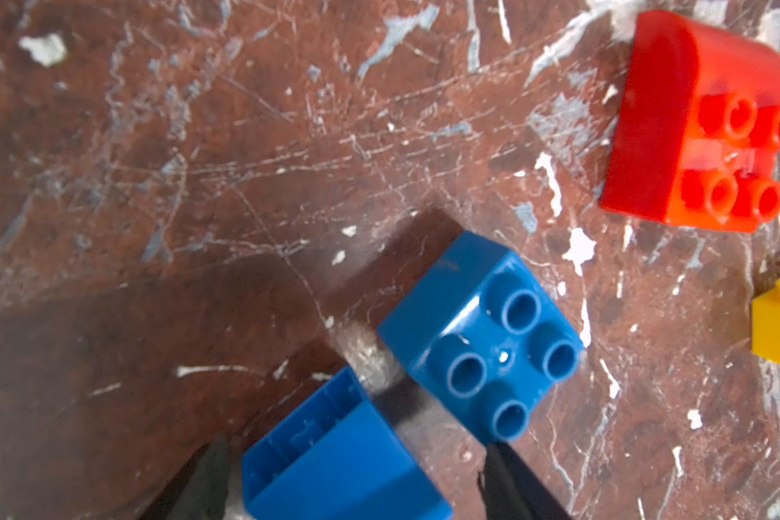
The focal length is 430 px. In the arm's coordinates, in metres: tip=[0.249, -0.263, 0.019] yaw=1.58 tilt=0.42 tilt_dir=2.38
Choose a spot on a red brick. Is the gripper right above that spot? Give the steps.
Red brick: pixel (697, 120)
Where the gripper would land: (351, 470)
Offset right in the picture ≈ 0.078 m
Offset up in the picture ≈ 0.071 m
Picture right, in the arm's axes = (cos(yaw), sin(yaw)) = (cos(1.58), sin(1.58)) = (-0.009, 1.000)
Picture up, in the arm's axes = (-sin(yaw), cos(yaw)) = (-1.000, -0.009)
Move = offset right × picture right + offset up × picture up = 0.078 × (-0.009, 1.000) + 0.071 × (-1.000, -0.009) = (-0.072, 0.077) m
New position = tip + move = (0.249, -0.263) + (-0.072, 0.077) = (0.177, -0.186) m
Distance to move = √((-0.072)² + 0.077²) = 0.105 m
Lined up (within 0.02 m)? 0.105 ≥ 0.02, so no
